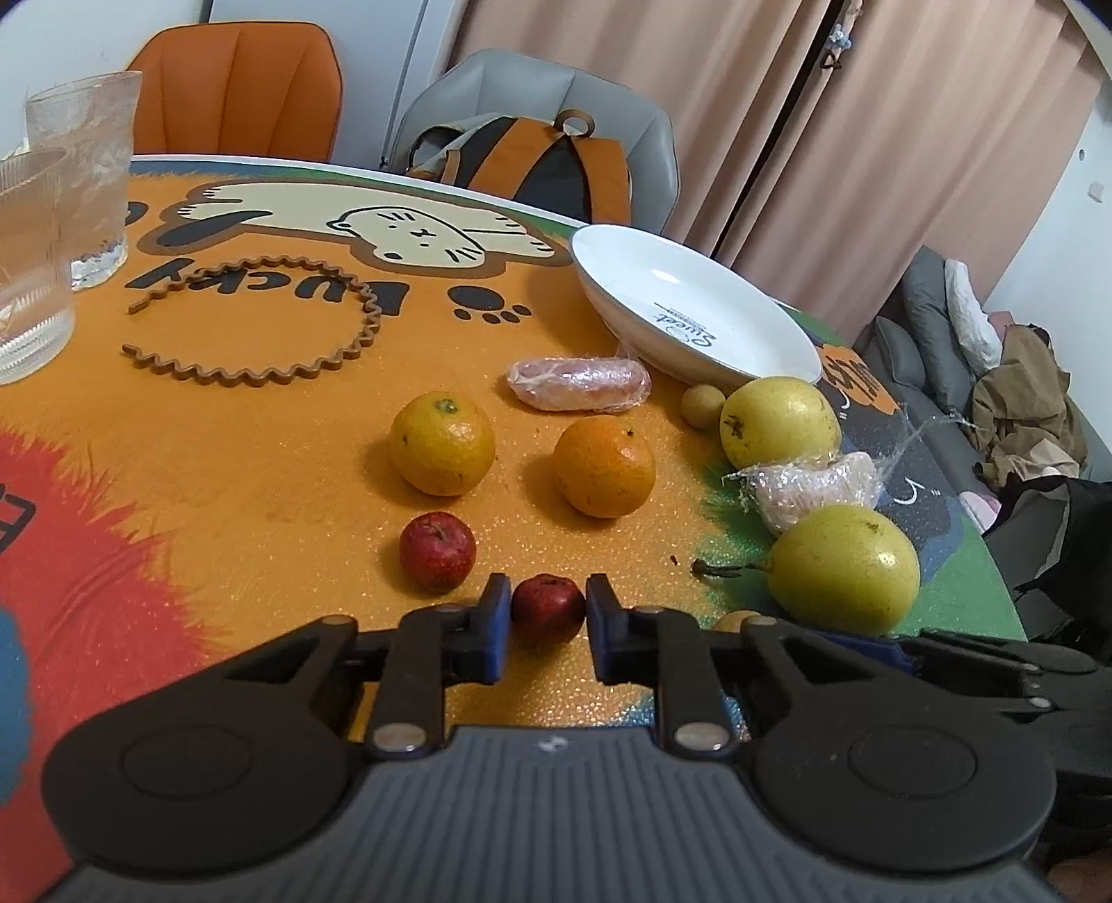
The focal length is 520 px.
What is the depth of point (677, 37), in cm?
106.5
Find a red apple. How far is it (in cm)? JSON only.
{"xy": [438, 544], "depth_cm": 16.0}
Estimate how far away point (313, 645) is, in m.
0.085
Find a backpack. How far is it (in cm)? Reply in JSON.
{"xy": [554, 167], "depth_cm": 68.2}
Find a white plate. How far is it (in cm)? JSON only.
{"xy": [689, 315], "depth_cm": 39.4}
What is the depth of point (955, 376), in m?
1.562
